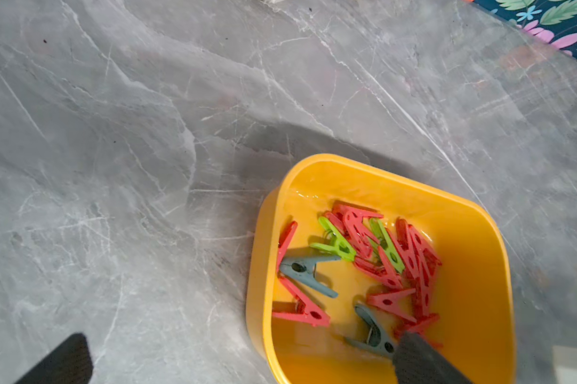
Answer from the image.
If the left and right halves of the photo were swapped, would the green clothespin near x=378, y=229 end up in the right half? No.
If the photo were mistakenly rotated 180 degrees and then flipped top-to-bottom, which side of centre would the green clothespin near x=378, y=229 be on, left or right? Left.
